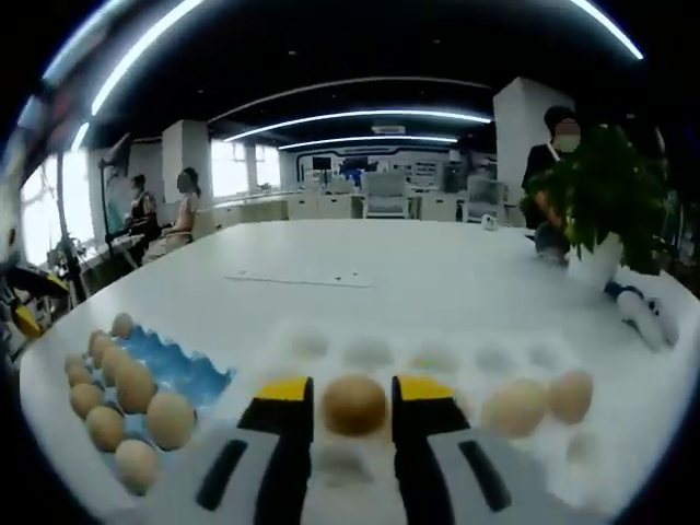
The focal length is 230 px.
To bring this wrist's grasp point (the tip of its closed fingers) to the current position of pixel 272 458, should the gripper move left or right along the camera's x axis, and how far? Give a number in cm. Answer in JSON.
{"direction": "left", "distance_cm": 3.3}

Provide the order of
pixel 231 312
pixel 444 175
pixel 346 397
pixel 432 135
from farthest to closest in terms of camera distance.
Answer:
1. pixel 432 135
2. pixel 444 175
3. pixel 231 312
4. pixel 346 397

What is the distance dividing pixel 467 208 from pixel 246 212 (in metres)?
2.82

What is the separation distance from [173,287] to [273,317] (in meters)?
0.29

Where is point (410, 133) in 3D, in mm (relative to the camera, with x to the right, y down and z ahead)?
(1524, -3637, 5200)

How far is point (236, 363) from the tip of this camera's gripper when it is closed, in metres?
0.15

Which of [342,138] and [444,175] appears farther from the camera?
[342,138]

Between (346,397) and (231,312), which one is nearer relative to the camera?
(346,397)

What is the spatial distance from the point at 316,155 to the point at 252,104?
2.76m

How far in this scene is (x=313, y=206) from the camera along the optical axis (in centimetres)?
253.4

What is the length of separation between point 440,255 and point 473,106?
4.74 m

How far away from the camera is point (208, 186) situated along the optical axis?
3.66 metres

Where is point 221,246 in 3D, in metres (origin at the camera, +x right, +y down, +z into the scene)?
(-0.421, -0.076, 0.644)

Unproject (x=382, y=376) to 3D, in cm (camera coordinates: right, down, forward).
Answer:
(2.0, 7.5, 14.9)

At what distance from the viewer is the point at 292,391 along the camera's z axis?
8.5cm

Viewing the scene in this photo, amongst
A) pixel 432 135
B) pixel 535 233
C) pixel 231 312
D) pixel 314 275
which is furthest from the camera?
pixel 432 135

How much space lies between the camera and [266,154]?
5487mm

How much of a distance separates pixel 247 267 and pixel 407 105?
4832mm

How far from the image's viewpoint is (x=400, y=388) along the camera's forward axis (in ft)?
0.29

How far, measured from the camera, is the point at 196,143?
3055 millimetres

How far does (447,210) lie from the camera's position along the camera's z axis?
2.26 meters

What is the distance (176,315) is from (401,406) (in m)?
0.36

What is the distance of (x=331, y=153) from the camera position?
5.64 m

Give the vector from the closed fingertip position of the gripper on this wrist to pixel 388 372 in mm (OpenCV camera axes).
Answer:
(14, 18, 26)

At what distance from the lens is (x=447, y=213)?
2.26 metres

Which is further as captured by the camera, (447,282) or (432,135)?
(432,135)

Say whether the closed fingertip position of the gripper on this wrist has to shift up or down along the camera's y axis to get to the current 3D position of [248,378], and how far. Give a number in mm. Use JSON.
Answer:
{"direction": "down", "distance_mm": 25}
